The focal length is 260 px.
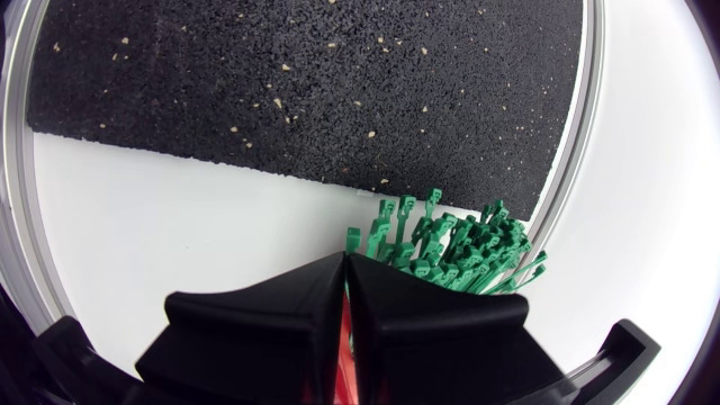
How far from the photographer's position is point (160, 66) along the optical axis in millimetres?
97

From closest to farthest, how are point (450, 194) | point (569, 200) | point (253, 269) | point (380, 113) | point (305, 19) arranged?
point (305, 19)
point (380, 113)
point (253, 269)
point (450, 194)
point (569, 200)

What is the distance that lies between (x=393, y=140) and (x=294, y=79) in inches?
3.14

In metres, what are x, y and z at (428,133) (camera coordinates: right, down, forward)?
(0.059, -0.043, 0.184)

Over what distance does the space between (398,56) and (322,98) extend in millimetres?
59

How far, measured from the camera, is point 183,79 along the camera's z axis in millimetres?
106

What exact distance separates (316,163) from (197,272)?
12.6 cm

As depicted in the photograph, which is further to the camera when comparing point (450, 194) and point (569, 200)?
point (569, 200)

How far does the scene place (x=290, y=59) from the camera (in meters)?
0.13

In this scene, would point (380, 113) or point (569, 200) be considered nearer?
point (380, 113)

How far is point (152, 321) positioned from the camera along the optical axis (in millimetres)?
163

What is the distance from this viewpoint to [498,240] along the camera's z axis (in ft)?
0.46

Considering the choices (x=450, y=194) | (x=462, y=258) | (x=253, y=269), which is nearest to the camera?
(x=462, y=258)

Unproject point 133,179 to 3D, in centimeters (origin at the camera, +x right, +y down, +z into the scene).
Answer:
(-13.6, -0.7, 11.8)

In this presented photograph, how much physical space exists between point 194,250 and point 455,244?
0.18 meters

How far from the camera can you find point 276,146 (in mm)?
145

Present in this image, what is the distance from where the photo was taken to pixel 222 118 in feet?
0.41

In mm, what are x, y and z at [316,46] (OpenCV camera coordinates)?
(-19, -81, 128)

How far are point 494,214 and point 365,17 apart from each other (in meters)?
0.16

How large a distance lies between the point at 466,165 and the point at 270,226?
17.6cm

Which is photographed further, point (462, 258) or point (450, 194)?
point (450, 194)

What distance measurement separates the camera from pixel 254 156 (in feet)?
0.47

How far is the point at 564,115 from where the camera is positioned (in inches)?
10.87
